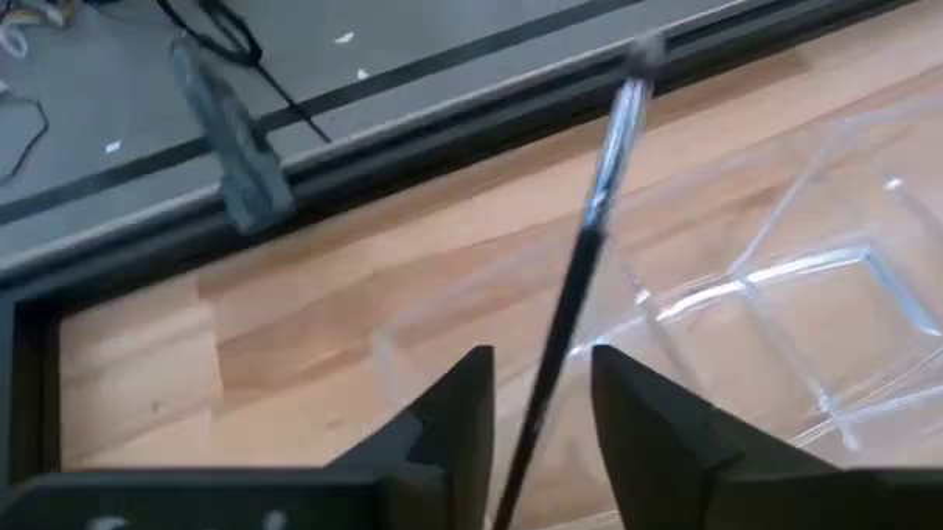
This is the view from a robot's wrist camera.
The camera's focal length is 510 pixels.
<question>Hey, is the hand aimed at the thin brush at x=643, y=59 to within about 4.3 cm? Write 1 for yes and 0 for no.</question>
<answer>0</answer>
